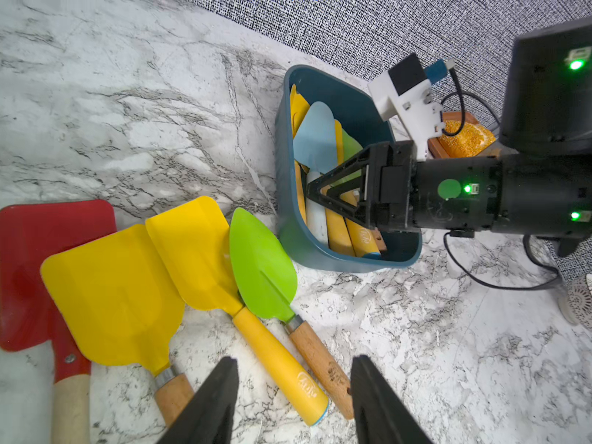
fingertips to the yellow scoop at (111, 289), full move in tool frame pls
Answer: Left: 12.5 cm, down: 2.7 cm, forward: 7.4 cm
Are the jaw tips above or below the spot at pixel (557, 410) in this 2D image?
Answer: Above
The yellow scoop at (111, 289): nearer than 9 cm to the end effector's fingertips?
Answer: No
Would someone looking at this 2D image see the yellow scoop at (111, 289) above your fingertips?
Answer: Yes
